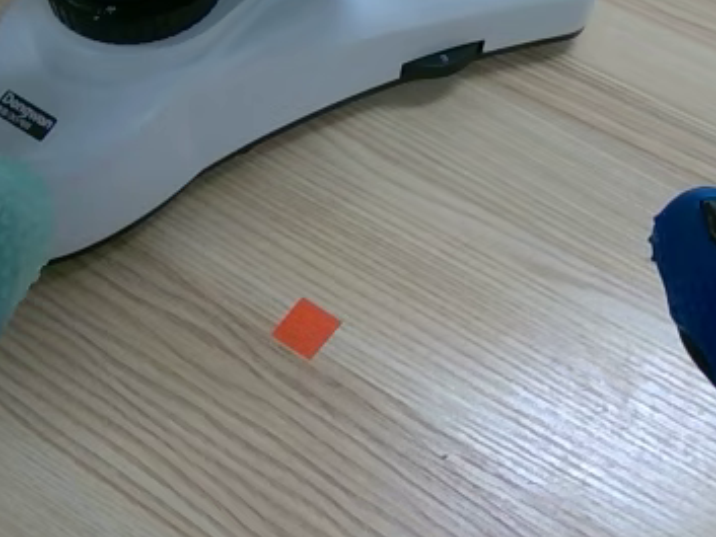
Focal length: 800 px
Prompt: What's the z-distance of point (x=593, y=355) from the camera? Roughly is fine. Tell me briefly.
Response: Maybe 31 centimeters.

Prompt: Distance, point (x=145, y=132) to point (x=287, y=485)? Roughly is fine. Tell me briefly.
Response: About 13 centimeters.

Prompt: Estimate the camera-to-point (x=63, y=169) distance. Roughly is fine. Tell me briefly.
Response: Maybe 28 centimeters.

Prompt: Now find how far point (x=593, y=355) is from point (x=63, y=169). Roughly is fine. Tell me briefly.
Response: Around 21 centimeters.

